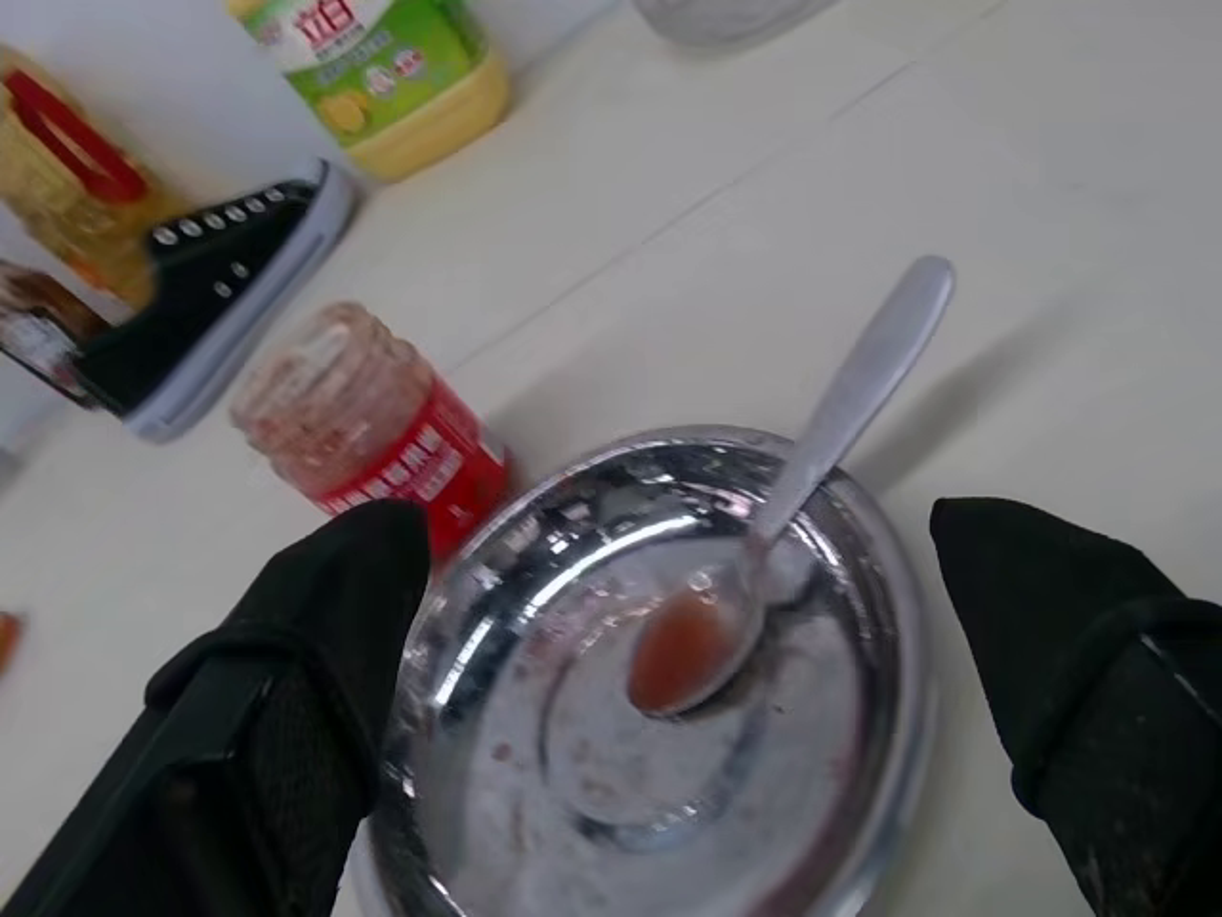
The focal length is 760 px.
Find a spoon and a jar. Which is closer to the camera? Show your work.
Spoon: at (701, 631), depth: about 18.1 cm
Jar: at (346, 409), depth: about 21.9 cm
Comparison: 18.1 < 21.9
Closer: spoon
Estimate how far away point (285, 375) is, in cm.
22.4
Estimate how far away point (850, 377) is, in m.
0.20
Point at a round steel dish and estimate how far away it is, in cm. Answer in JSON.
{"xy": [541, 801], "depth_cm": 18.0}
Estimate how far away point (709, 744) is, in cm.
16.5
